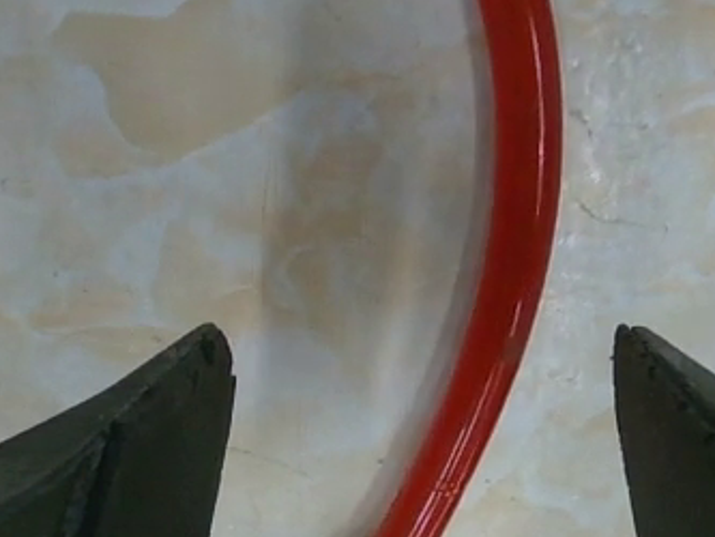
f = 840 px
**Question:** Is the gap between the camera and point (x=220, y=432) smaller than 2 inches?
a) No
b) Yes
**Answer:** a

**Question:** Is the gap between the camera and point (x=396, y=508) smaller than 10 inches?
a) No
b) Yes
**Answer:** b

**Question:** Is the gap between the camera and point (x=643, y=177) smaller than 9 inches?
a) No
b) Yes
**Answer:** b

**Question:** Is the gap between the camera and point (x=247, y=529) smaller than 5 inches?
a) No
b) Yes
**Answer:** a

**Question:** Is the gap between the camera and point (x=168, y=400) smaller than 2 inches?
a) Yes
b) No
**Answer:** b

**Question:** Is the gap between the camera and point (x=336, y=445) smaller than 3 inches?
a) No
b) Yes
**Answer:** a

